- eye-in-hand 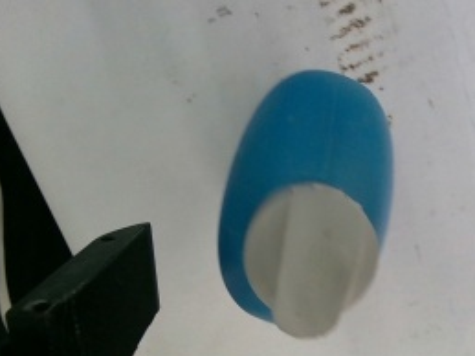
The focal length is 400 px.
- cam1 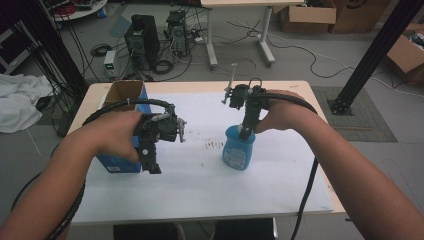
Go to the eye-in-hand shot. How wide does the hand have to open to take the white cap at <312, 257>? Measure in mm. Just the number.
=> 32
